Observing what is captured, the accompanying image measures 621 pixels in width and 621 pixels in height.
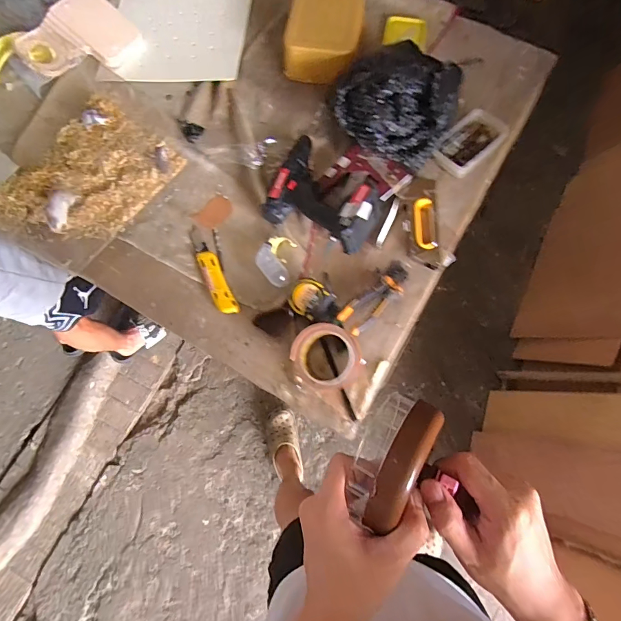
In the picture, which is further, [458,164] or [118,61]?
[118,61]

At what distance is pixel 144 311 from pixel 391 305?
0.442 m

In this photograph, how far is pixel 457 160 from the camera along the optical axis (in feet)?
2.452

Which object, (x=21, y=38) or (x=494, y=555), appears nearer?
(x=494, y=555)

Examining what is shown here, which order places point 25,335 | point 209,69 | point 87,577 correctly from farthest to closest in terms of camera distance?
point 25,335 → point 87,577 → point 209,69

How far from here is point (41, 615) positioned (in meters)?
1.234

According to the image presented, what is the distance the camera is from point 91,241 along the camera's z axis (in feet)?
2.427

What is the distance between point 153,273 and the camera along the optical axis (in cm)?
72.0

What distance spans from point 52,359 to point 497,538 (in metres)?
1.685

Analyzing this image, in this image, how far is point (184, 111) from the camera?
81.4 cm

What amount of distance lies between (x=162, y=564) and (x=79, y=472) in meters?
0.431

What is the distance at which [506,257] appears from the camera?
1477 mm

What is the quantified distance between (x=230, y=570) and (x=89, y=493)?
55.6 cm

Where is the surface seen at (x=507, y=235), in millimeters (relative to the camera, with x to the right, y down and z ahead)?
(750, -284, 1467)

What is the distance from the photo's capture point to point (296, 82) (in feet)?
2.714

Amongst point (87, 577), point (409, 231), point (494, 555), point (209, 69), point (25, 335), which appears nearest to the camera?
point (494, 555)

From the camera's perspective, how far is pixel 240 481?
1.325 m

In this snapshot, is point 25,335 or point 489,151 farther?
point 25,335

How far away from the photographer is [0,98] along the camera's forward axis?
862mm

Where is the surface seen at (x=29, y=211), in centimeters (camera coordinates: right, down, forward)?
(-55.8, -19.7, 76.5)

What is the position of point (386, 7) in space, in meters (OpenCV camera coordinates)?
(0.173, -0.688, 0.876)

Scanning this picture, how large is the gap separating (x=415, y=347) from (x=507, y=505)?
1146 mm

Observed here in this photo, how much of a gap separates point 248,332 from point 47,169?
531 millimetres
